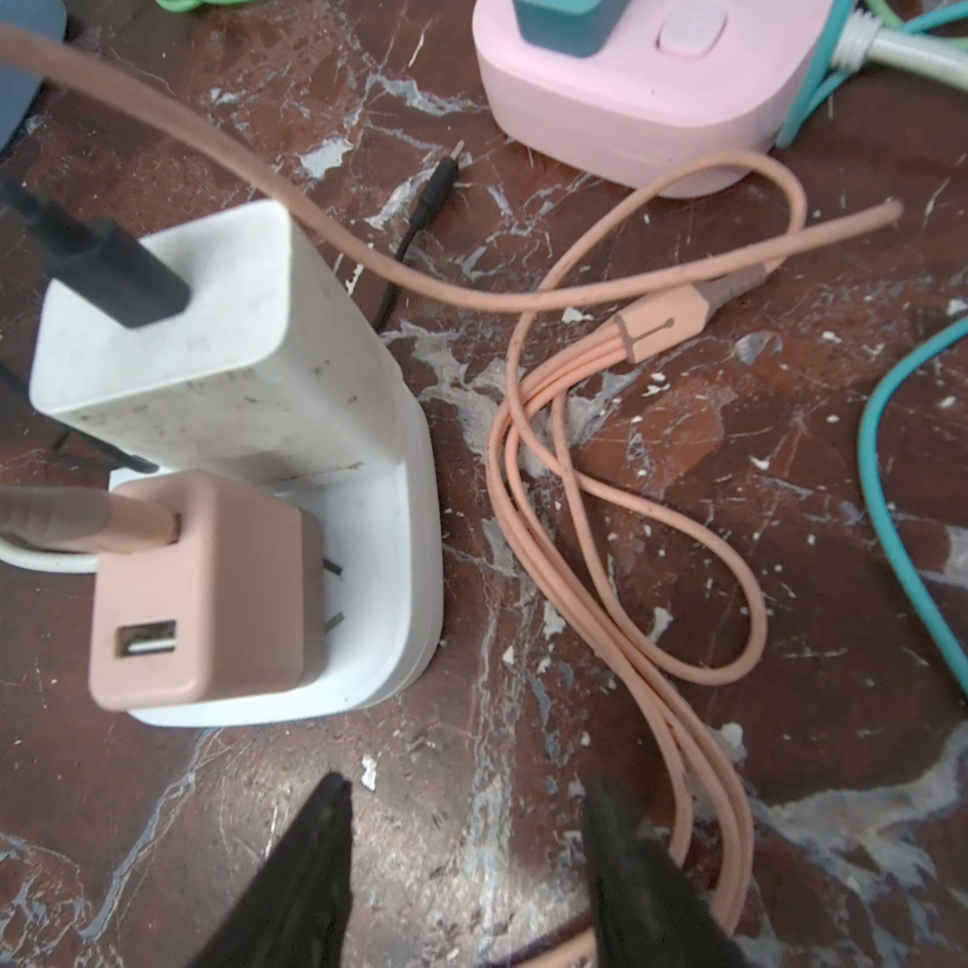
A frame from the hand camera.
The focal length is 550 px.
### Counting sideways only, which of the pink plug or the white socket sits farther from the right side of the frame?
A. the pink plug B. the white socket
A

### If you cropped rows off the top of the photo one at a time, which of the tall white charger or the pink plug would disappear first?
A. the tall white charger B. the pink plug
A

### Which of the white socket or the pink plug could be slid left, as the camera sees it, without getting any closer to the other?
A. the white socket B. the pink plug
B

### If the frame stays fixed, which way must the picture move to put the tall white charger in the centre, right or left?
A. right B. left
A

